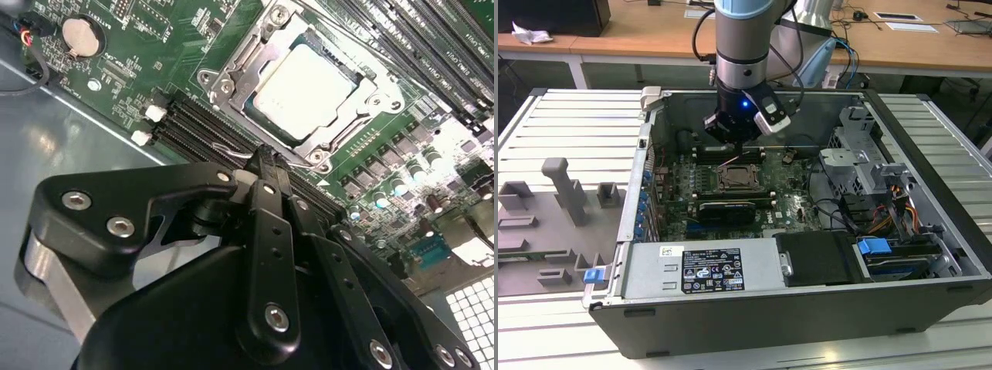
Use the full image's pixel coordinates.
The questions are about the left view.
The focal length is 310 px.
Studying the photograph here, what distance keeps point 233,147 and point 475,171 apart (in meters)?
0.15

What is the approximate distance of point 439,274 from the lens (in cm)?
21.7

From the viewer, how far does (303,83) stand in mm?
163

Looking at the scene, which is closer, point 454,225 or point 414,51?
point 414,51

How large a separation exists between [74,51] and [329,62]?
0.14 metres

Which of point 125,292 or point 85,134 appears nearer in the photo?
point 125,292

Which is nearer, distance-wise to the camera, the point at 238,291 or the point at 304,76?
the point at 238,291

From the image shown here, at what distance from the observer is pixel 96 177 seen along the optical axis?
0.08m

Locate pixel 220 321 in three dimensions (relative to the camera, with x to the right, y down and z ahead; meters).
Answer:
(-0.005, 0.029, 0.063)

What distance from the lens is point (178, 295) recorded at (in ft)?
0.21

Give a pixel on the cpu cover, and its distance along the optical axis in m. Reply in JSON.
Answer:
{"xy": [247, 57], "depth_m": 0.161}

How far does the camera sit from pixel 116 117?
0.645 feet

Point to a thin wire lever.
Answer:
(243, 155)

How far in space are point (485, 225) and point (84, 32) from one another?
262mm

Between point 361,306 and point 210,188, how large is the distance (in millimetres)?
56

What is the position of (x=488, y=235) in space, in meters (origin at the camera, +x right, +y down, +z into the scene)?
(0.150, 0.032, 0.187)

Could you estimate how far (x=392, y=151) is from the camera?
0.18m

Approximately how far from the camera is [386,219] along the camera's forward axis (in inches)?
8.70

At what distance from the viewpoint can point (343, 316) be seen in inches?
2.81
